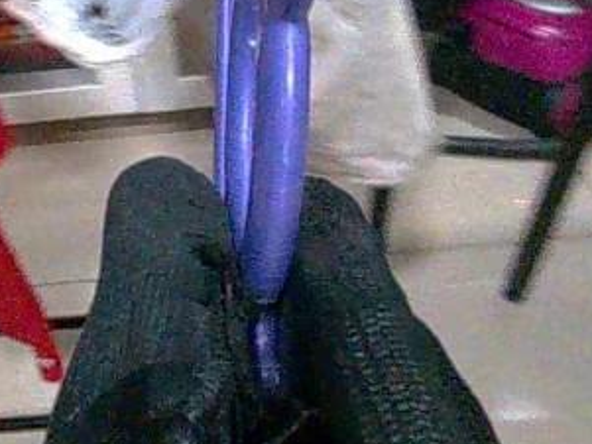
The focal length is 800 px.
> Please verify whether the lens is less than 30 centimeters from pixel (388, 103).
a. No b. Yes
a
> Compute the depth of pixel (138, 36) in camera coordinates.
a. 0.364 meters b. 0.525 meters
b
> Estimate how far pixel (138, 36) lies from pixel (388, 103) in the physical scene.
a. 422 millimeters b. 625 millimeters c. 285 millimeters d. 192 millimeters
d
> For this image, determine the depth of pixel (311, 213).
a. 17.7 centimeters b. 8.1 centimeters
b
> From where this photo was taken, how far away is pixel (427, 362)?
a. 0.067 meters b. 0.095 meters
a
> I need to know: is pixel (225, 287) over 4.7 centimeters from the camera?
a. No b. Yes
b
